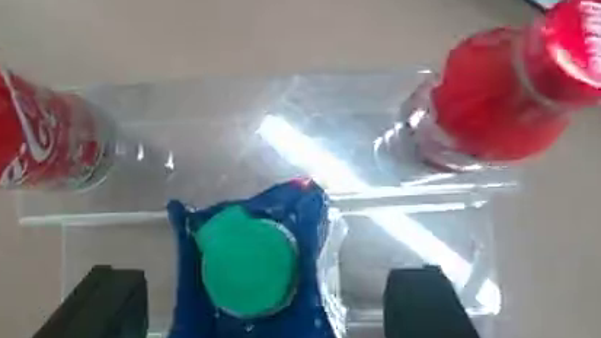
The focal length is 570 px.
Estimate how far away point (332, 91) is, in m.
0.320
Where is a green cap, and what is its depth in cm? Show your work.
Location: (248, 252)
Edge pixels: (239, 206), (259, 316)
Apparent span = sqrt((259 - 239)**2 + (316 - 206)**2) = 112 px
Real span ~ 3.6 cm
Depth = focal length * real span / apparent span = 570 * 3.6 / 112 = 18.3 cm
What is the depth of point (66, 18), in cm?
49.2
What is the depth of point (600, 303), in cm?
44.8
